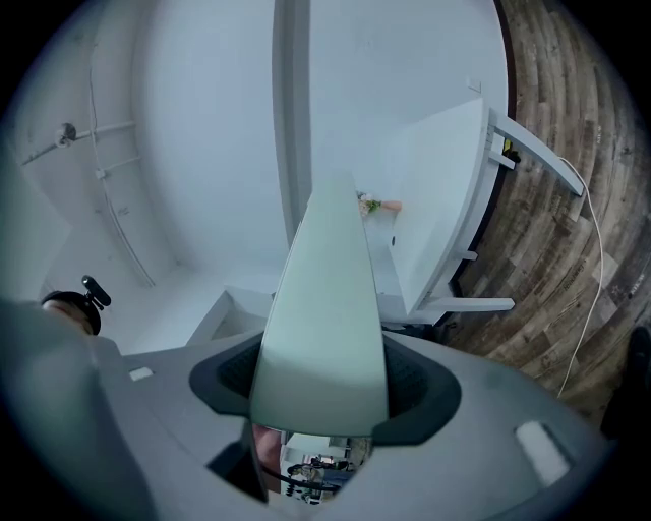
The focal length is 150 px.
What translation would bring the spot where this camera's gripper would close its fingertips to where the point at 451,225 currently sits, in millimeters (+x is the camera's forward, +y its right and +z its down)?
(291, 404, -155)

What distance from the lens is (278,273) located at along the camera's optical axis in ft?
4.224

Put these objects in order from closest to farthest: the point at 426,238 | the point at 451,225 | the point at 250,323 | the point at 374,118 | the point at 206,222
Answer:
the point at 451,225
the point at 426,238
the point at 374,118
the point at 206,222
the point at 250,323

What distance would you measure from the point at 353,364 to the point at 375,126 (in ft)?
3.388

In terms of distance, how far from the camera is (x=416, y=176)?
65.0 cm

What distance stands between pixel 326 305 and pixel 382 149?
0.982 meters

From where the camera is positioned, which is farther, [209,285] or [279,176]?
[209,285]

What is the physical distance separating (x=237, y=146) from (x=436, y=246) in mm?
1130

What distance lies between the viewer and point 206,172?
0.834m

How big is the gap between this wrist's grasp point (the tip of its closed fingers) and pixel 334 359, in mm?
27

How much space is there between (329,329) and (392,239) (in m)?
1.077

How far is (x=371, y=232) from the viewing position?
1088 millimetres

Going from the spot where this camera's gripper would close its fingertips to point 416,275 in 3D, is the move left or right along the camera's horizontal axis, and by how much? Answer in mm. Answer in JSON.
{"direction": "right", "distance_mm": 412}

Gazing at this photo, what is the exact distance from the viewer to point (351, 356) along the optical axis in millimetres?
86

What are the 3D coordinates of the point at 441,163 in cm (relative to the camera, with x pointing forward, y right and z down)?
(42.5, 42.6, -34.4)

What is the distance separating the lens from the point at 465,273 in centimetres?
109.6

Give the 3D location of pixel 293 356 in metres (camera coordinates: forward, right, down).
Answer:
(0.086, -0.020, 0.062)

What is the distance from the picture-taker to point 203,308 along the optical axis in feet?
3.826

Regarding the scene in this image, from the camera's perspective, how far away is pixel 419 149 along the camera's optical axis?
0.584 m

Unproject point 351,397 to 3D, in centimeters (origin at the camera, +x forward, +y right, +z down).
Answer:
(6.9, 1.5, 7.9)

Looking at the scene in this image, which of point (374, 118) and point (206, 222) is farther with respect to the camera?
point (206, 222)

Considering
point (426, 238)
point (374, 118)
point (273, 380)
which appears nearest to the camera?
point (273, 380)

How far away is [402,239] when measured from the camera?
2.765ft

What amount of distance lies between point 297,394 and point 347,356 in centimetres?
3.7

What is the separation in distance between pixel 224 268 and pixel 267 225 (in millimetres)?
807

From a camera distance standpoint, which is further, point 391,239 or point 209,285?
point 209,285

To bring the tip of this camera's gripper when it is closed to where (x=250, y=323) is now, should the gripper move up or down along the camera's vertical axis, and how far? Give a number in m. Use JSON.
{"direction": "down", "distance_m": 1.015}
